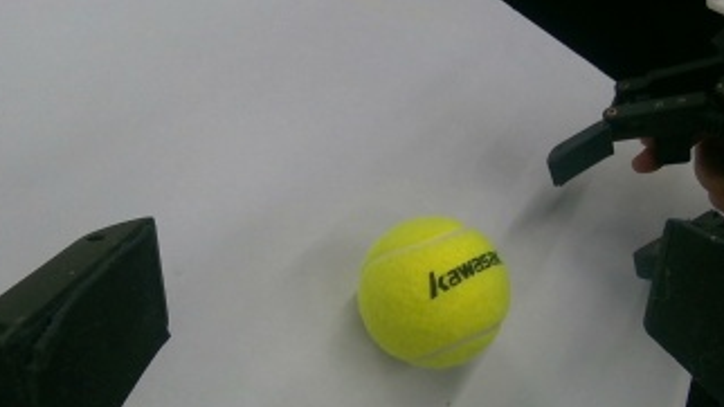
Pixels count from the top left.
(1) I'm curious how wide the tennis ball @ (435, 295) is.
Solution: To grasp the tennis ball @ (435, 295), the gripper must open about 6.1 cm.
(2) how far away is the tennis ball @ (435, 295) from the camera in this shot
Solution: The range from the camera to the tennis ball @ (435, 295) is 18.7 cm.
